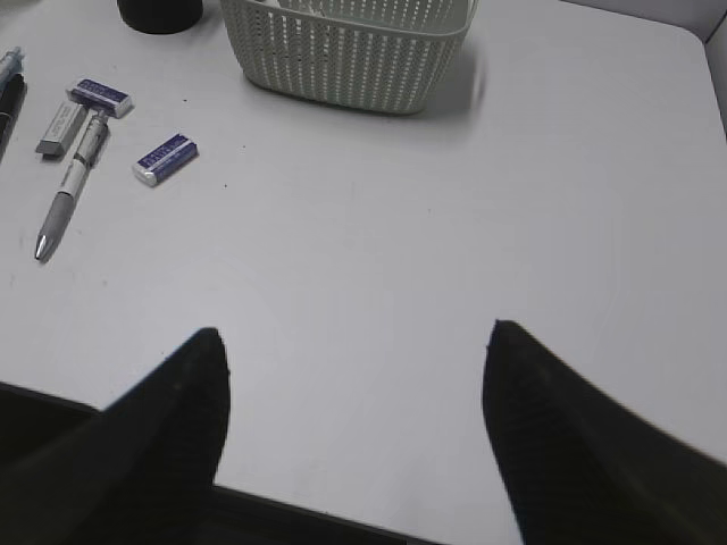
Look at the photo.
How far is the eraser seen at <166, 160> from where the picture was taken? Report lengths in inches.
Close to 16.8 inches.
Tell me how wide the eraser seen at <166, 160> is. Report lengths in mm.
The eraser seen at <166, 160>: about 22 millimeters.
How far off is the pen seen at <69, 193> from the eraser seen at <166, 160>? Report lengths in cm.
roughly 7.1 centimeters
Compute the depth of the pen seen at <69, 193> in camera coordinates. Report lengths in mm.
Estimated at 405 millimeters.
